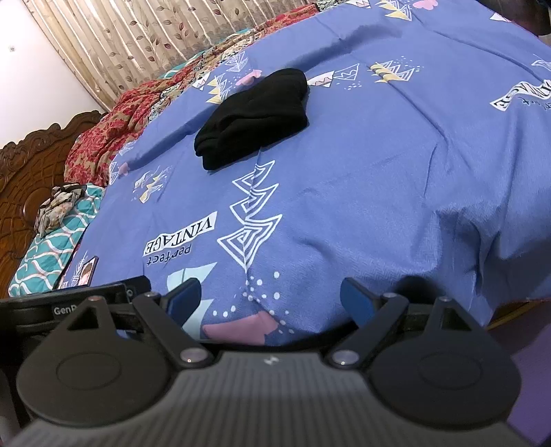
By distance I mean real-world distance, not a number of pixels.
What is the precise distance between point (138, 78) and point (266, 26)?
3.067 feet

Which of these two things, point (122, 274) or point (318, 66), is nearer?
point (122, 274)

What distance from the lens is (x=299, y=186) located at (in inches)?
11.89

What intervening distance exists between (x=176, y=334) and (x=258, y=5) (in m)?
1.54

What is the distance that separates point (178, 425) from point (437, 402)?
0.05 metres

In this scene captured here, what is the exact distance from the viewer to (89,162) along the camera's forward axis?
894 millimetres

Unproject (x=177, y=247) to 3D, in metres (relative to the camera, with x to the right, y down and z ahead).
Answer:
(-0.138, 0.040, 0.368)

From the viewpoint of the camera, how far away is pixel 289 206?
28.7 cm

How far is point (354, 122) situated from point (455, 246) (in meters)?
0.23

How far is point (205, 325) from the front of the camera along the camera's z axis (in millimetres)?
249

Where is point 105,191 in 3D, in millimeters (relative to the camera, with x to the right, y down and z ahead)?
(-645, -116, 861)

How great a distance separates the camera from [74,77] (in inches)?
45.24

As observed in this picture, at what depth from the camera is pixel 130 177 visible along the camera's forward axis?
0.82m

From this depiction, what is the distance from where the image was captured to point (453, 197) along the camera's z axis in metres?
0.17

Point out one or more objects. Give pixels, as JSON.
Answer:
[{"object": "carved wooden headboard", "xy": [24, 171]}]

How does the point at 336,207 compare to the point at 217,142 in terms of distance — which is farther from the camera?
the point at 217,142

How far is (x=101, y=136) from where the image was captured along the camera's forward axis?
93.3 centimetres

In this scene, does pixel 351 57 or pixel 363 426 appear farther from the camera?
pixel 351 57
